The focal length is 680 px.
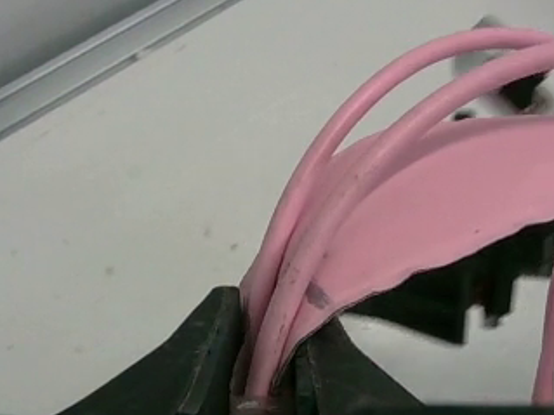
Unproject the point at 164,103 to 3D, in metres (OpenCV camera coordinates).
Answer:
(-0.107, -0.099, 0.653)

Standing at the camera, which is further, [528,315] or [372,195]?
[528,315]

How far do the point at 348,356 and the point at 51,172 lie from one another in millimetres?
558

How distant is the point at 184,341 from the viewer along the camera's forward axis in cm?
10.9

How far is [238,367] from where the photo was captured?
120mm

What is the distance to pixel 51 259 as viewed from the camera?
1.910ft

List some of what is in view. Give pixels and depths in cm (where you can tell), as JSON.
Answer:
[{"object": "pink cord", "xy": [421, 89]}, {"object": "thin headband", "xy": [462, 195], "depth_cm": 12.6}]

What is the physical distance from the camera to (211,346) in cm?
10.6

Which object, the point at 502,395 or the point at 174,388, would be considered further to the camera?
the point at 502,395

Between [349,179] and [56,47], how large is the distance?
0.625 meters

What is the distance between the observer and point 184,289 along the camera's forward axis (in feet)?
1.915

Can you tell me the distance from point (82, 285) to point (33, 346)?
0.204 feet

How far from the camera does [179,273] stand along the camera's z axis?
1.932 ft

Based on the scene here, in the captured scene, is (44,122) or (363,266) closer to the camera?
(363,266)

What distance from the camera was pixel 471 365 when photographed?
0.583 metres

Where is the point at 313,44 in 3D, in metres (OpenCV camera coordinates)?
(0.037, -0.166, 0.697)

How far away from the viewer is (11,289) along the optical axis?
1.866ft

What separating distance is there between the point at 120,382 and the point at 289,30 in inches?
25.32
